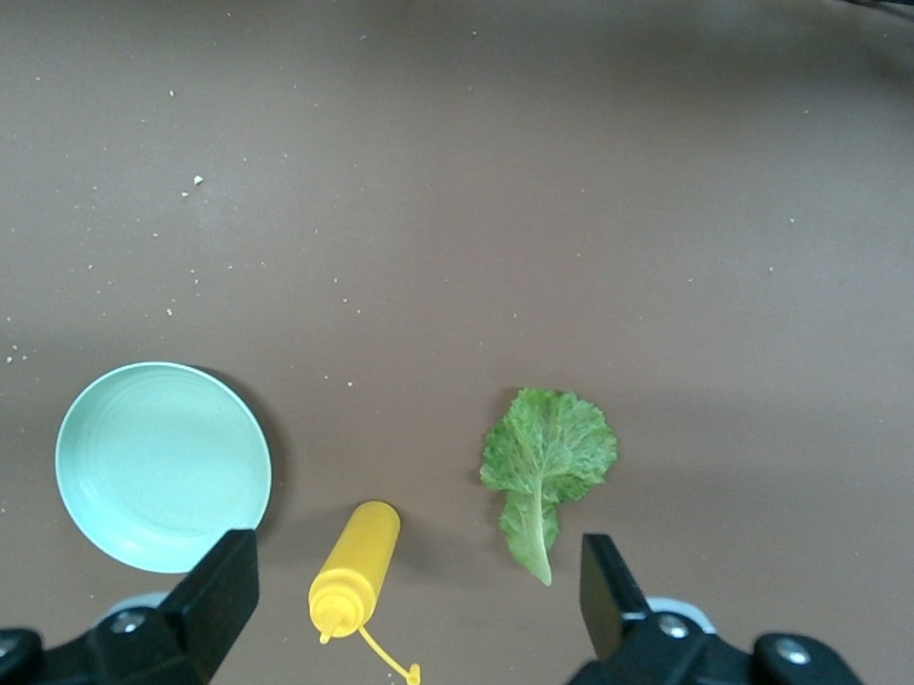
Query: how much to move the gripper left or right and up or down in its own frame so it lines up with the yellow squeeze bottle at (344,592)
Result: 66 millimetres to the left / 132 millimetres down
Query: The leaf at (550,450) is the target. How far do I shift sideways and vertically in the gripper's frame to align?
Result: 94 millimetres to the right / 72 millimetres down
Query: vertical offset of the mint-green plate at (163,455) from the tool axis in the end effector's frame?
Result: 86 millimetres down
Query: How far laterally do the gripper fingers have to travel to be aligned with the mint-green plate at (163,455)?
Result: 267 millimetres to the left
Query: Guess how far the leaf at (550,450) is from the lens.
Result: roughly 493 millimetres
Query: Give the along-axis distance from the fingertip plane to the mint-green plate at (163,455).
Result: roughly 350 millimetres
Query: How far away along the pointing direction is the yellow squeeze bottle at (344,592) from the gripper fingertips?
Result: roughly 195 millimetres
